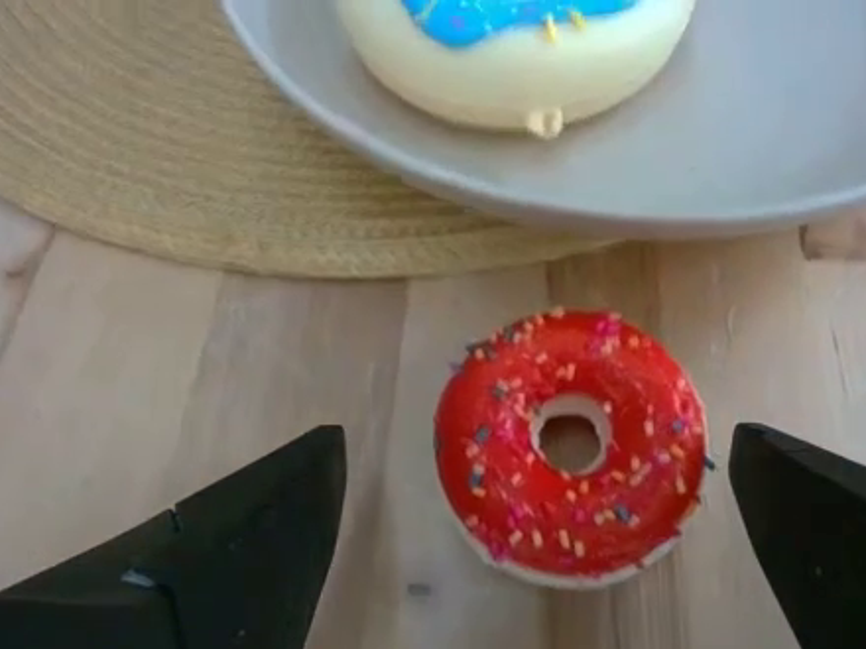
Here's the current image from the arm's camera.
[request] Is the beige plate @ (851, 160) or the red donut @ (569, 441) nearer my end effector?
(a) the beige plate
(b) the red donut
[reply] b
